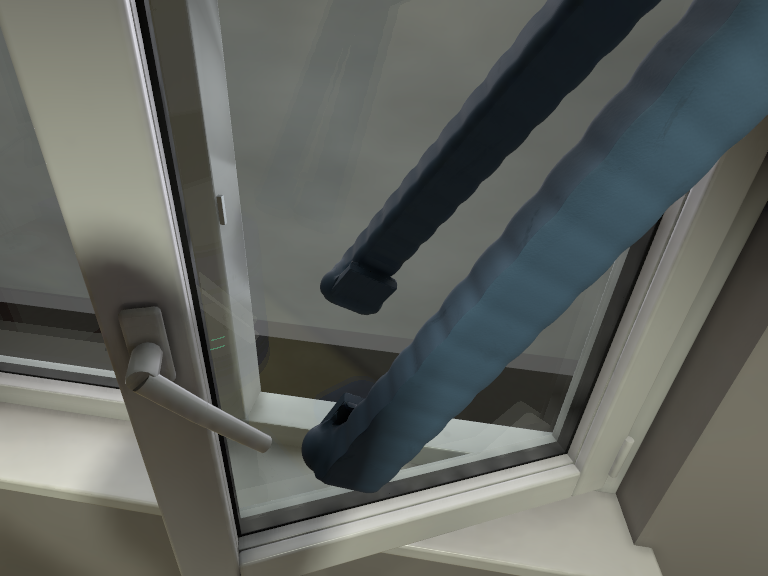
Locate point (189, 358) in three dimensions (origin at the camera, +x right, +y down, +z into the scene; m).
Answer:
(-0.159, 0.057, 0.361)

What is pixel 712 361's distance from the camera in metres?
0.549

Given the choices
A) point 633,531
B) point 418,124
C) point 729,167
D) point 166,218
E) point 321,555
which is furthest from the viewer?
point 418,124

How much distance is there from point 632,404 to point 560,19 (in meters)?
0.571

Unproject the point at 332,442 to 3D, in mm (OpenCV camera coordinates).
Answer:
(-25, 77, 219)

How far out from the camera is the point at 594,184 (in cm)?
13.3

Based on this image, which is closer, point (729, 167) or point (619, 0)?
point (619, 0)

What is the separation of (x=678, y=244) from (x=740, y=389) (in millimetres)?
192

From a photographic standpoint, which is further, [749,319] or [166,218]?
[749,319]

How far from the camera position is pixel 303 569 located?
1.867 feet

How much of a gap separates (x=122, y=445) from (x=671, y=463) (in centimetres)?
87.2

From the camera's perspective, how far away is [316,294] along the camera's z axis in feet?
8.675

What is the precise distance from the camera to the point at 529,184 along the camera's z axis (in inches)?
85.00

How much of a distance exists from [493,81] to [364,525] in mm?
553

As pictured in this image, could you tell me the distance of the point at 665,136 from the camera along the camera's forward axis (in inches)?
4.97

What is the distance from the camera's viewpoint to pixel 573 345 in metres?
2.587

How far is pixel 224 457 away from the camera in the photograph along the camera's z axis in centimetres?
47.8

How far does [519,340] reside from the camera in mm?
171

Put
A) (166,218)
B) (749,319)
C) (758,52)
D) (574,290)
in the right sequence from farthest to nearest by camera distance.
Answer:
(749,319)
(166,218)
(574,290)
(758,52)

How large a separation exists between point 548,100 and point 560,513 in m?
0.710

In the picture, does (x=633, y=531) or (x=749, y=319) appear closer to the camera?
(x=749, y=319)

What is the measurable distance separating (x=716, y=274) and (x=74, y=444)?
3.333ft

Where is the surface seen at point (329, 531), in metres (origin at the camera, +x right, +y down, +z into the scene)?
(-0.070, 0.312, 0.567)
